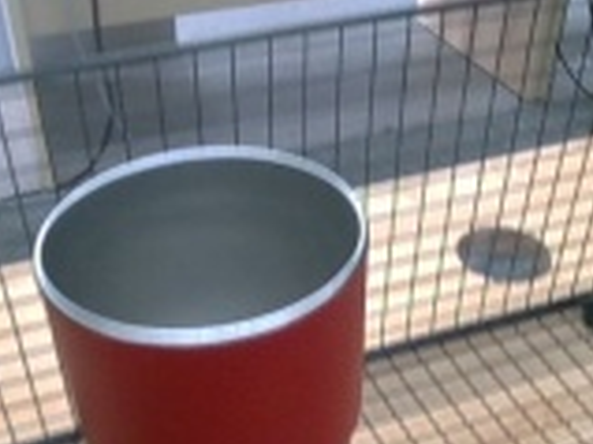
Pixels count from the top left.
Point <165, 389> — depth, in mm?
~180mm
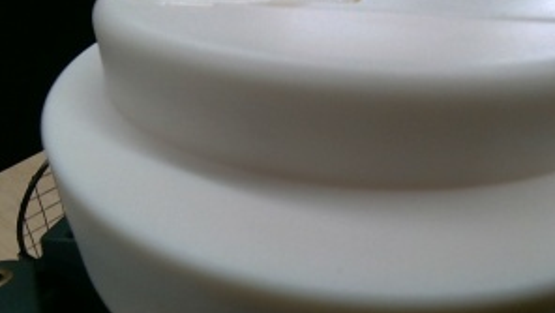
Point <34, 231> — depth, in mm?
~429mm
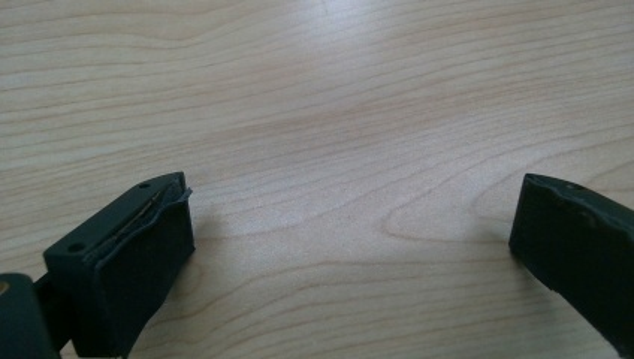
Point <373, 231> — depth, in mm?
~99mm
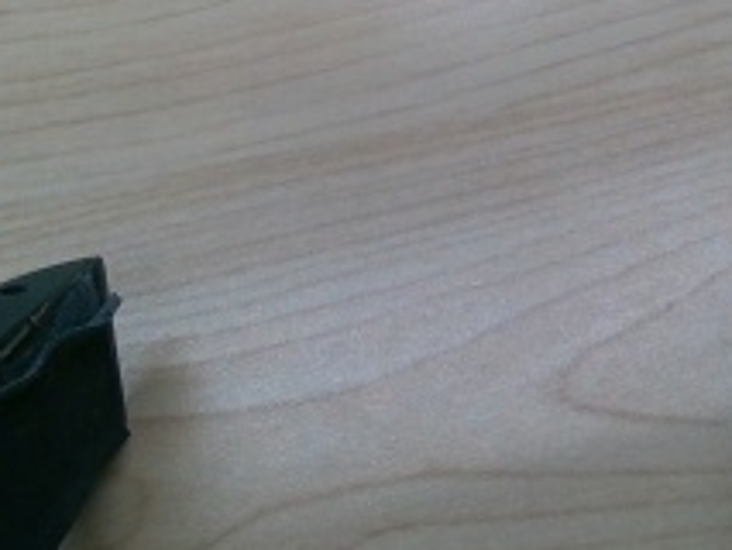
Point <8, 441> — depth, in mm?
~68mm
